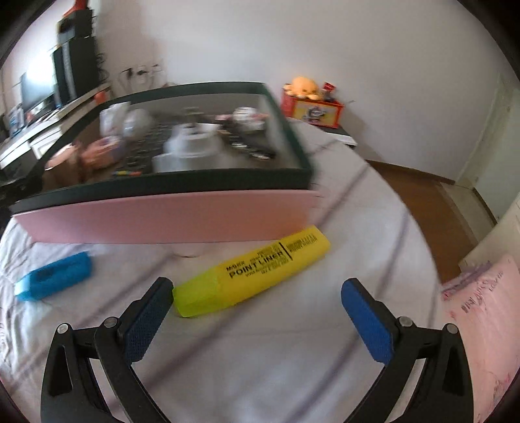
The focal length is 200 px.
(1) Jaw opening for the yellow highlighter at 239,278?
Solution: roughly 24 millimetres
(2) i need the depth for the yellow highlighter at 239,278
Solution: roughly 107 millimetres
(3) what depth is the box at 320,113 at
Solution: roughly 961 millimetres
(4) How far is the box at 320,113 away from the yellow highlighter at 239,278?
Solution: roughly 1131 millimetres
